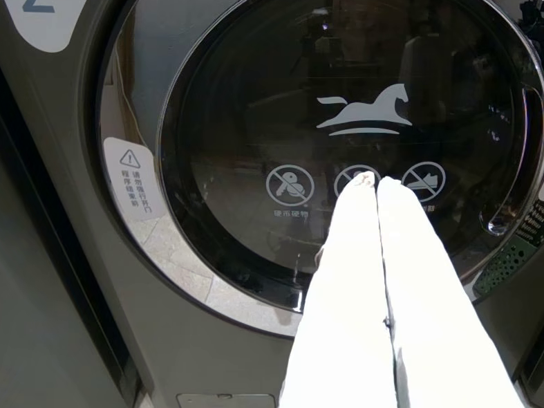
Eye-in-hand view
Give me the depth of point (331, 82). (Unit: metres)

0.441 metres

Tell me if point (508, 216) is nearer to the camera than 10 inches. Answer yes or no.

no

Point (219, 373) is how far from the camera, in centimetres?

71.7 centimetres

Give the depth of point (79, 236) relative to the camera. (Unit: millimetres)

589 millimetres

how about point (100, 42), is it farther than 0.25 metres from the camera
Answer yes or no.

yes

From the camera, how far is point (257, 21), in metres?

0.408 metres

